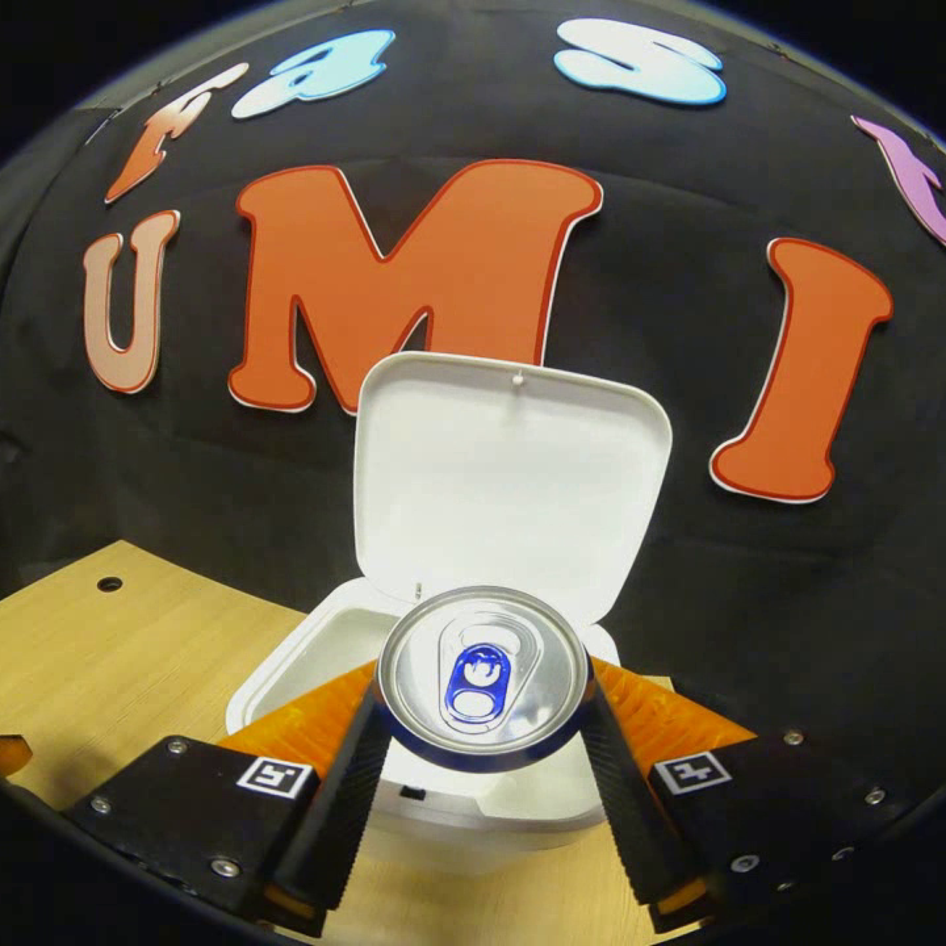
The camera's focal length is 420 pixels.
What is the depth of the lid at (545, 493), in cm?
27.0
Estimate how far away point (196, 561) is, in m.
0.609
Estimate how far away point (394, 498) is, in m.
0.277
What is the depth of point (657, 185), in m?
0.246
